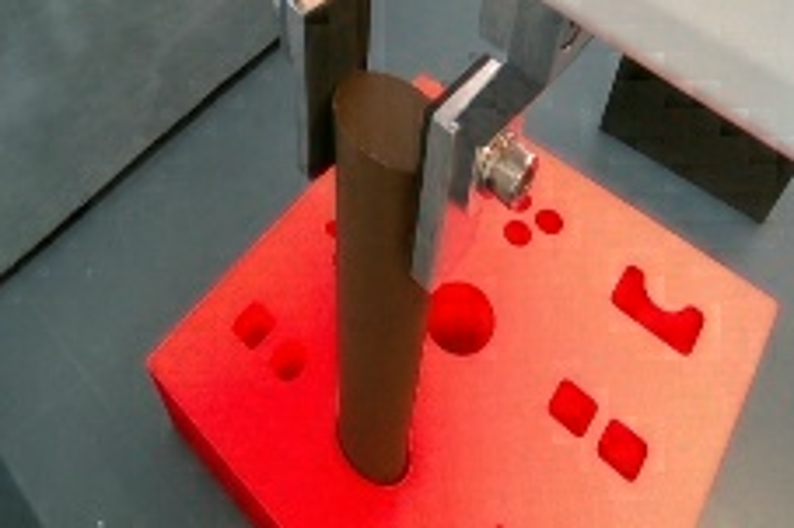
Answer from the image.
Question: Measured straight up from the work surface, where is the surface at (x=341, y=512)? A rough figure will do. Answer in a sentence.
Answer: Its height is 48 millimetres.

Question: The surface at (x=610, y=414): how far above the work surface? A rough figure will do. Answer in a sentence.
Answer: It's 49 millimetres up.

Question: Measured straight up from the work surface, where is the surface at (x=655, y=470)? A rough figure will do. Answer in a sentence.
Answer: Its height is 49 millimetres.

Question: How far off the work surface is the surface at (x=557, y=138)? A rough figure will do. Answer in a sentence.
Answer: It's 0 millimetres up.

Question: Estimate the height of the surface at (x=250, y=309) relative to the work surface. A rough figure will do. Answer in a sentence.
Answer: It's 47 millimetres up.

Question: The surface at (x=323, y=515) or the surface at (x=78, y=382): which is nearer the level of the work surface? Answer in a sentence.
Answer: It's the surface at (x=78, y=382).

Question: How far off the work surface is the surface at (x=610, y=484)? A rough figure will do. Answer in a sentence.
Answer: It's 48 millimetres up.

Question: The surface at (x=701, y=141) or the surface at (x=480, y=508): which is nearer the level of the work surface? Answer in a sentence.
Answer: It's the surface at (x=701, y=141).

